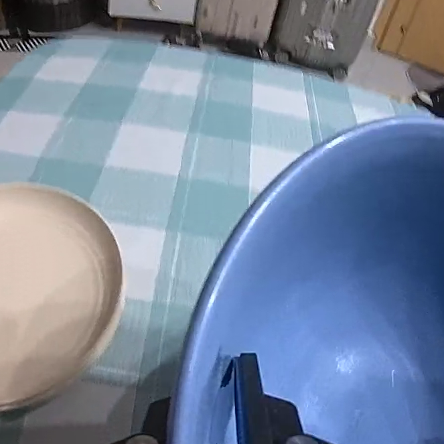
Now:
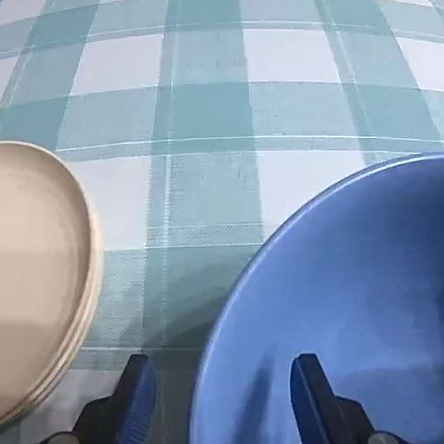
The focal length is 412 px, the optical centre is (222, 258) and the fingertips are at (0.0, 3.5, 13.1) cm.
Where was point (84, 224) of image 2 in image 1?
[113, 271]
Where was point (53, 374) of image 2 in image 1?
[69, 380]
